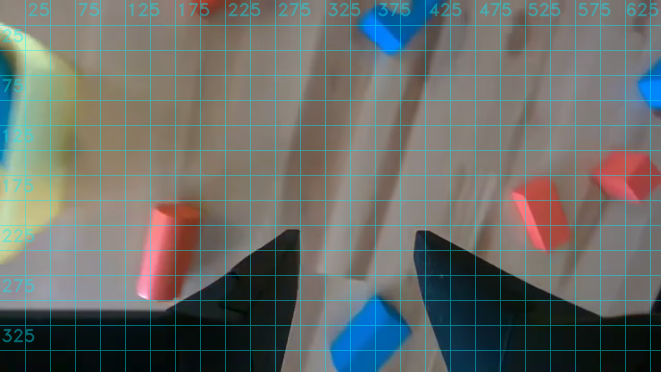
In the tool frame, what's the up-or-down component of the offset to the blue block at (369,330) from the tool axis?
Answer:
Down by 13 centimeters.
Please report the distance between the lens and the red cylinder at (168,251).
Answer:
21 centimeters.
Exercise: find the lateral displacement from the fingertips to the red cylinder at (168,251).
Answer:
Left by 12 centimeters.
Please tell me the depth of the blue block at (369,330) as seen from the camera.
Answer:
25 centimeters.
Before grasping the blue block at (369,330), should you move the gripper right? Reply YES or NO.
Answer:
YES.
